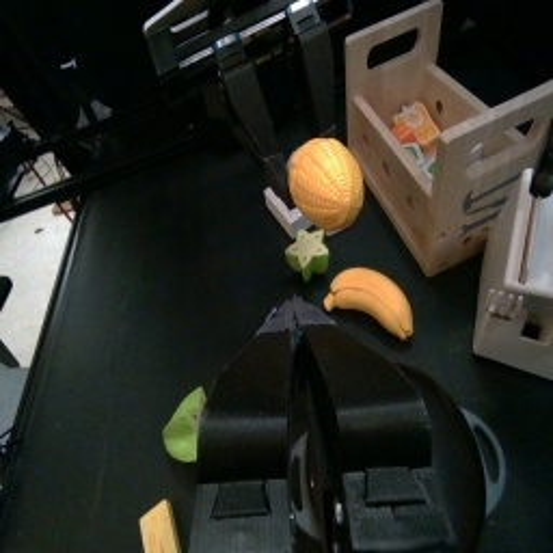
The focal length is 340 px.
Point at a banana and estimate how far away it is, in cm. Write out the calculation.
Location: (368, 290)
Endpoints: (333, 283), (412, 313)
Span in pixels = √((412 − 333)² + (313 − 283)²) = 85 px
True span ≈ 8.2 cm
Distance = focal length × true span ÷ span in pixels = 340 × 8.2 ÷ 85 = 32.8 cm
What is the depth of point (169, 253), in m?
0.478
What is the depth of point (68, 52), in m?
0.638
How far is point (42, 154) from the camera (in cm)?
70.3
